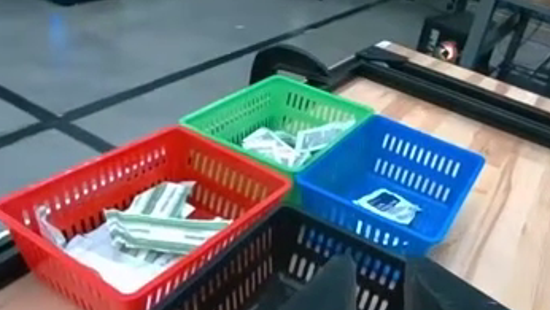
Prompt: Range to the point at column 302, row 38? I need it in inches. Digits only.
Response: 133.3

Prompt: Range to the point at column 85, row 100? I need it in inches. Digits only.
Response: 91.3

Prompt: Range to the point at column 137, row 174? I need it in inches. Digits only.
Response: 15.3

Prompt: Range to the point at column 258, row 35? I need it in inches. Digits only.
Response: 131.2

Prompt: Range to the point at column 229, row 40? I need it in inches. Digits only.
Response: 126.2

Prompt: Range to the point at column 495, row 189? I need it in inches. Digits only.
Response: 19.8

